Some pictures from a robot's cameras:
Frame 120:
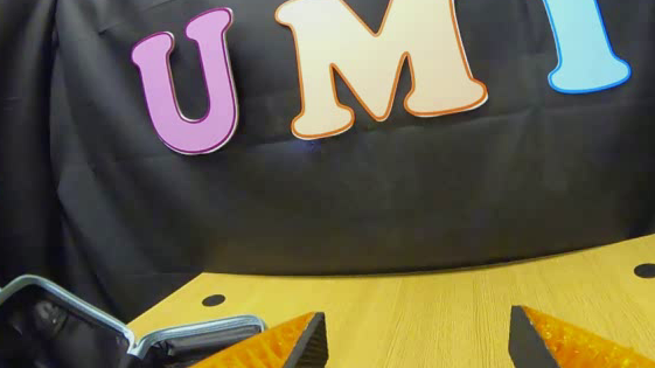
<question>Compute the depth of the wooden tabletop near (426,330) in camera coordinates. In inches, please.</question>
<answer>Somewhere near 21 inches.</answer>
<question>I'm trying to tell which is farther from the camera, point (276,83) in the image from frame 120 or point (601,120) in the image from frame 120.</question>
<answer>Point (276,83) in the image from frame 120 is the farther one.</answer>
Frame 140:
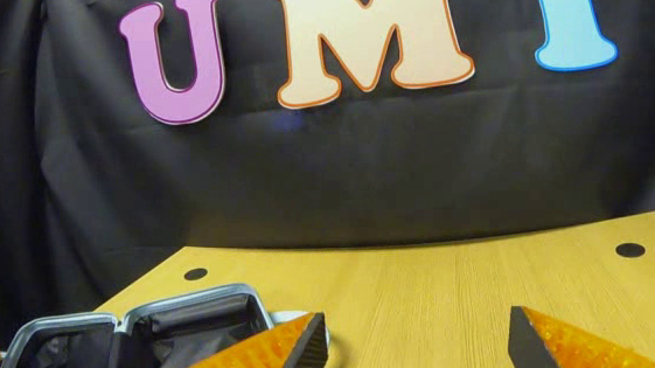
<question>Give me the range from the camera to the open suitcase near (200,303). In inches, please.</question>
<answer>Somewhere near 22 inches.</answer>
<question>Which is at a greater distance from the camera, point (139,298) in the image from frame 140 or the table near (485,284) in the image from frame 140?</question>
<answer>Point (139,298) in the image from frame 140 is the farther one.</answer>
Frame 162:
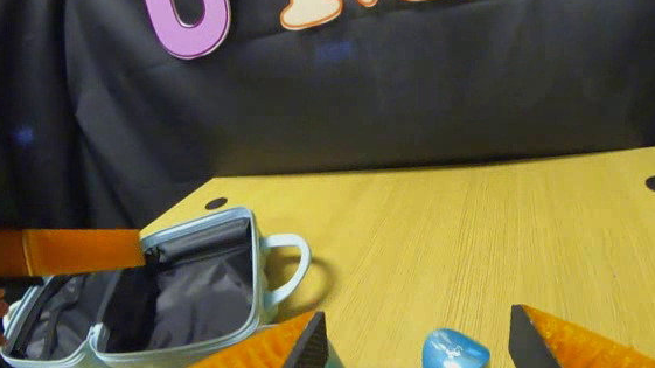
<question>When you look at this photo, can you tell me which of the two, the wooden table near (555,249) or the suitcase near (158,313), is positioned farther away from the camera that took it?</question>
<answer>The suitcase is the more distant one.</answer>
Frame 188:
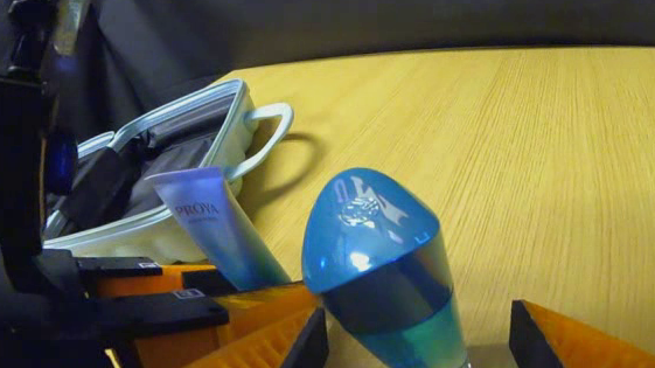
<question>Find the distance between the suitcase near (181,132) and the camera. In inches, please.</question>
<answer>It's 21 inches away.</answer>
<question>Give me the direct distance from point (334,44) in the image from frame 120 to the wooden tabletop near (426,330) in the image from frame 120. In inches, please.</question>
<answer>My estimate is 24 inches.</answer>
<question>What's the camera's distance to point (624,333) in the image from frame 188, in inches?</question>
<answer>It's 6 inches away.</answer>
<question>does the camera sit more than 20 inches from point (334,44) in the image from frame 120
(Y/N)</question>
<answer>Y</answer>
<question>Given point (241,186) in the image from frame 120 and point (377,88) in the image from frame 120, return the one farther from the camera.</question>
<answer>Point (241,186) in the image from frame 120 is farther.</answer>
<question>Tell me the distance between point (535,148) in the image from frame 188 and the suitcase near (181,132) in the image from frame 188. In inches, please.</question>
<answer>Roughly 19 inches in a straight line.</answer>
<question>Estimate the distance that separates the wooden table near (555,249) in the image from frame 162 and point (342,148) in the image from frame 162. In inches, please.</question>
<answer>19 inches or so.</answer>
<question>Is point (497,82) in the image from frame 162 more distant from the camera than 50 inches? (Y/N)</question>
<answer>N</answer>
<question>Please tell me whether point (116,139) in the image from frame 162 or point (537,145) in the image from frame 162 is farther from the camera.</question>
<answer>Point (116,139) in the image from frame 162, by depth.</answer>
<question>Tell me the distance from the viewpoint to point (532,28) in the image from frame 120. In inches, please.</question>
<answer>23 inches, roughly.</answer>
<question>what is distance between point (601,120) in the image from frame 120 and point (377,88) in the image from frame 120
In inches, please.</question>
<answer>About 17 inches apart.</answer>
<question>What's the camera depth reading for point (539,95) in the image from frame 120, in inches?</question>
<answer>Around 23 inches.</answer>
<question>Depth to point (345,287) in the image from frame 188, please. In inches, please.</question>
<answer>I'd say 4 inches.</answer>
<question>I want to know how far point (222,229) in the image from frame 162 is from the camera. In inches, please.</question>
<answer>Estimated at 23 inches.</answer>
